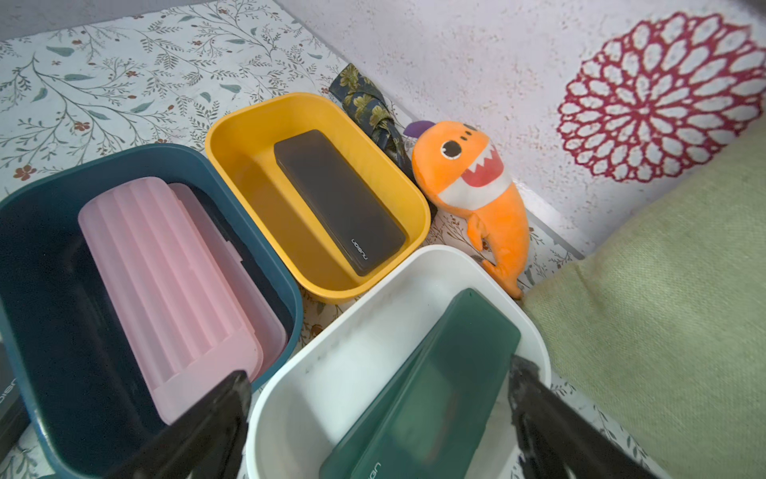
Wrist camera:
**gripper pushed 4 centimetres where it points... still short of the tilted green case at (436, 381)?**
yes

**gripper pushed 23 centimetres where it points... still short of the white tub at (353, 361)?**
no

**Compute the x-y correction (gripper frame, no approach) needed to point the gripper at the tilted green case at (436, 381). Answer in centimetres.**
It's 5 centimetres to the right and 12 centimetres down in the gripper's frame.

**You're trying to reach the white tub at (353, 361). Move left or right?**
Going by the photo, left.

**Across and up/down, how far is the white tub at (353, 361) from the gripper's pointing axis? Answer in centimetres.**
In gripper coordinates, pointing the fingers straight at the white tub at (353, 361) calls for a shift of 3 centimetres to the left and 14 centimetres down.

